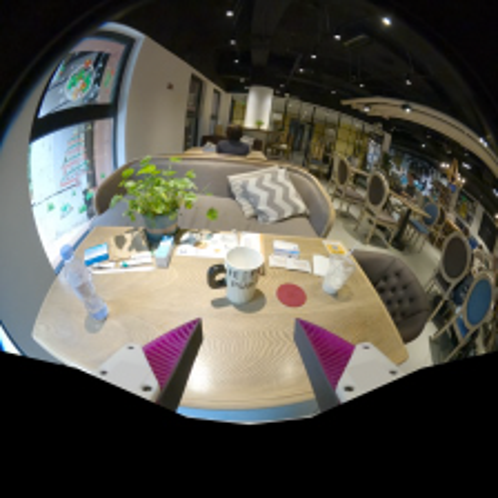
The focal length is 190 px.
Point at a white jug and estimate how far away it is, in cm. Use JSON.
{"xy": [241, 274], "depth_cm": 42.9}
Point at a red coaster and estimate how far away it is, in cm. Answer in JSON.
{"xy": [292, 294], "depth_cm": 54.8}
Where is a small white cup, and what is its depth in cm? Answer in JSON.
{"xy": [332, 272], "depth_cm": 53.2}
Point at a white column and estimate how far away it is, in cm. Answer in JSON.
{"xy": [259, 105], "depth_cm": 409.6}
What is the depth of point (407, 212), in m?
2.284
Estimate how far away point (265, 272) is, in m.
0.614
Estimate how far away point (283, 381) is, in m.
0.334
